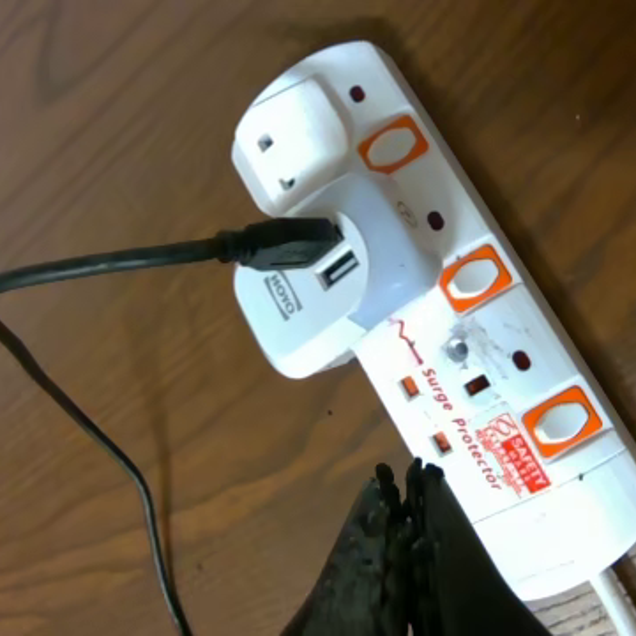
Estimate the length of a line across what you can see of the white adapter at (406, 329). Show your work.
True size ≈ 20.4 cm
Edges: (259, 96), (570, 587)
Apparent size = sqrt((570 - 259)^2 + (587 - 96)^2) = 581 px
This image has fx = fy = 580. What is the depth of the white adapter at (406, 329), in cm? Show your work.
Distance = focal length * true size / apparent size = 580 * 20.4 / 581 = 20.4 cm
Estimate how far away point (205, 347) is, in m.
0.28
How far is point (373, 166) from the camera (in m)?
0.20
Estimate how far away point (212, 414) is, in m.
0.28
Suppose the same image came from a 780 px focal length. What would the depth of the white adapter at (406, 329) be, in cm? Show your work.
Distance = focal length * true size / apparent size = 780 * 20.4 / 581 = 27.4 cm
